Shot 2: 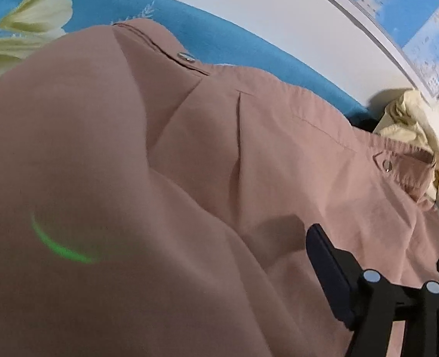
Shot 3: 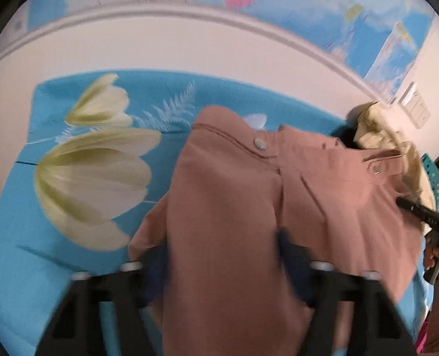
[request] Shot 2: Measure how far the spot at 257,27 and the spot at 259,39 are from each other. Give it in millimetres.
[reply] ~16 mm.
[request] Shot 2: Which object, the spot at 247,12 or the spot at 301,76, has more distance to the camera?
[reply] The spot at 301,76.
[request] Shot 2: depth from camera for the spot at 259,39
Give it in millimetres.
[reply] ~252 mm.
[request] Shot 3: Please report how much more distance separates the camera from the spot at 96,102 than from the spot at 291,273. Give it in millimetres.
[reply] ~141 mm.
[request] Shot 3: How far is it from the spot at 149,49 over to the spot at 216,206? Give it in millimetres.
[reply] ~245 mm.
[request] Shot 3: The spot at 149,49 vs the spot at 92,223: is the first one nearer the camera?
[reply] No.
